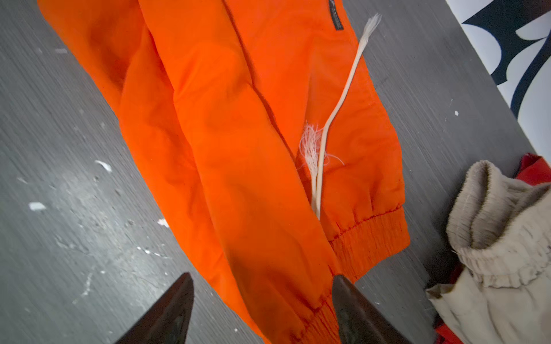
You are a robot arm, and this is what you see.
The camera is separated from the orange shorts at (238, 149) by eighteen centimetres.
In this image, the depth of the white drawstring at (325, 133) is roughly twenty-two centimetres.
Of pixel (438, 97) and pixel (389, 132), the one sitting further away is pixel (438, 97).
